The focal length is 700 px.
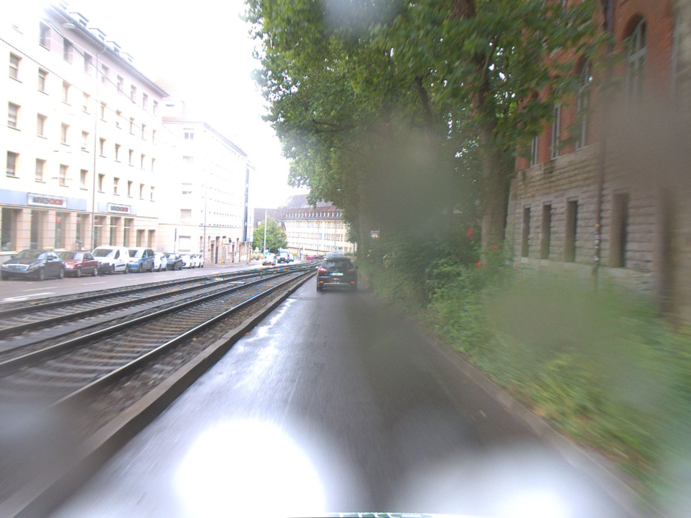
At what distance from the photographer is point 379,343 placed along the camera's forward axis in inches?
496

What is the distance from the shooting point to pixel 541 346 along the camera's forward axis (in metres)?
6.90

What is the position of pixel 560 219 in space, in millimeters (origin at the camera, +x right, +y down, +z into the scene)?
(7200, -1270, 23401)

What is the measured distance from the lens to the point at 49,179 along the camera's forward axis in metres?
46.3

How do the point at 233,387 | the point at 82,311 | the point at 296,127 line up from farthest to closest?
the point at 296,127 > the point at 82,311 > the point at 233,387

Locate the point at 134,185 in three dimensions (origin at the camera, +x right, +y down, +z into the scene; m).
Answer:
(-19.71, -6.51, 64.84)

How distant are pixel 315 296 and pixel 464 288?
45.9ft

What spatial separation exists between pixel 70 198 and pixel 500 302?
4470 cm

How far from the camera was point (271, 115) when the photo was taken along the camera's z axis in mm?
32008

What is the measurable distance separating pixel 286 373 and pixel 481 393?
106 inches

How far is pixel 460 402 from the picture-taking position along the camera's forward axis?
7540mm

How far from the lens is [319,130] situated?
33.4 m

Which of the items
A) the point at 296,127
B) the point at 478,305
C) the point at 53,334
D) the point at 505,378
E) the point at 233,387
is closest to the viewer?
the point at 505,378

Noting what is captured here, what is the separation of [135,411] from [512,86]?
8.57 meters

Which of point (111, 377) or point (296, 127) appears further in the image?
point (296, 127)

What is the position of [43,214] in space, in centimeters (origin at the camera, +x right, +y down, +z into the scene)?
(-2022, -284, 4650)

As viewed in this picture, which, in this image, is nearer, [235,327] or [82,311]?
[235,327]

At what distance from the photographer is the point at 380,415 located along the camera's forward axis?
693 cm

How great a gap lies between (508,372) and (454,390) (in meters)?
0.65

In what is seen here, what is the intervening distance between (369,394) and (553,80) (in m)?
6.72

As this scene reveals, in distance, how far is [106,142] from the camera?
57260 mm

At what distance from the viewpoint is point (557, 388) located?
6.20 metres

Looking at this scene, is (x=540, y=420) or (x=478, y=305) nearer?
(x=540, y=420)
